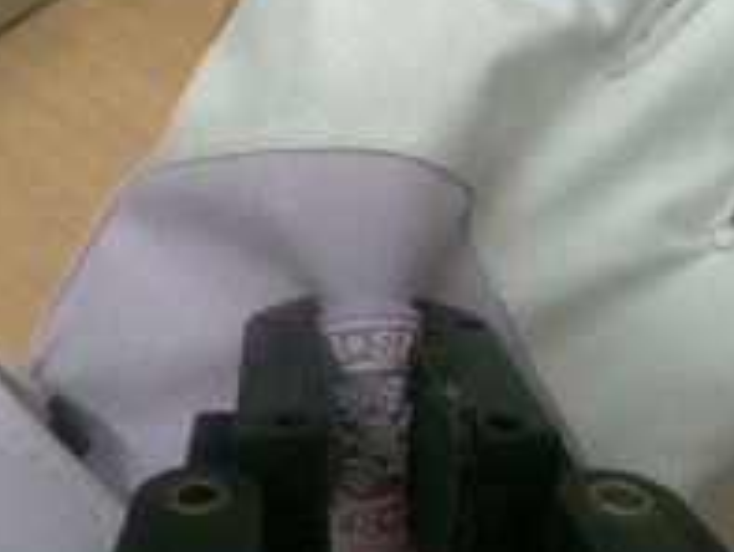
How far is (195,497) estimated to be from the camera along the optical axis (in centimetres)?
7.0

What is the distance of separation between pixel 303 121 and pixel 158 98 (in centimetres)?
25.5

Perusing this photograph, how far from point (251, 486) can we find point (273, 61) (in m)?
0.062

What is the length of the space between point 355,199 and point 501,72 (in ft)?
0.082

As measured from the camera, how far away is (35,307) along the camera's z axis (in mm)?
276

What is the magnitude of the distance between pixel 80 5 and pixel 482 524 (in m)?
0.365

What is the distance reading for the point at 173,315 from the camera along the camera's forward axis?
0.370ft

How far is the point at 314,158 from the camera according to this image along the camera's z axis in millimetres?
101

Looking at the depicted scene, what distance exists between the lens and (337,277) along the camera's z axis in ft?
0.349

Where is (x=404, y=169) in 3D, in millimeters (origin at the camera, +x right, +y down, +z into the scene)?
(4, -13, 102)

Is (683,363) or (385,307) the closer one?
(385,307)

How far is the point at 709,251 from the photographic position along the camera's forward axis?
129mm

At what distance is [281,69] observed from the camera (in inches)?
4.27

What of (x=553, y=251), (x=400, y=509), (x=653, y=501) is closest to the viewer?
(x=653, y=501)

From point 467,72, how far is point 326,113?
0.060 ft

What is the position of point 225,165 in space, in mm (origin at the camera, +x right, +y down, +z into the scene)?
(-19, -14, 105)

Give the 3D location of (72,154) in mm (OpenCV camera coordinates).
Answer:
(-119, -49, 319)

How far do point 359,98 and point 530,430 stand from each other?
48 millimetres

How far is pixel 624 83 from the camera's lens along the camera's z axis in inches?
4.80

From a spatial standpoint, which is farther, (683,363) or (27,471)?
(683,363)

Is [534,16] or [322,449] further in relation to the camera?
[534,16]

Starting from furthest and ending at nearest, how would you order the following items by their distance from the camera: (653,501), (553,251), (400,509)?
(553,251) → (400,509) → (653,501)

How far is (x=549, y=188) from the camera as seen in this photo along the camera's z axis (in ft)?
0.404
